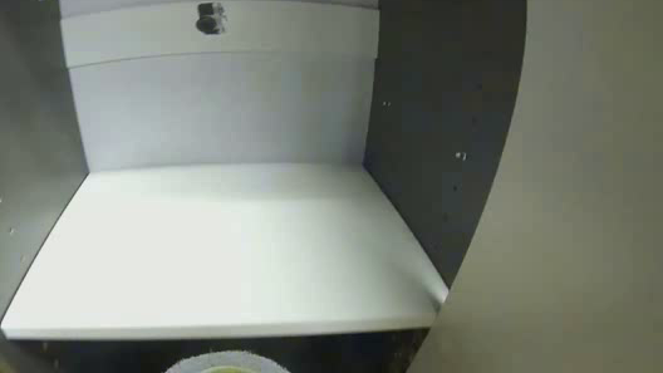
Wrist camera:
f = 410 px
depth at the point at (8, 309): 9.1 inches
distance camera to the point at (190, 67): 17.2 inches
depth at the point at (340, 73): 18.9 inches
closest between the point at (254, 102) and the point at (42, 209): the point at (42, 209)
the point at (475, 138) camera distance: 11.4 inches
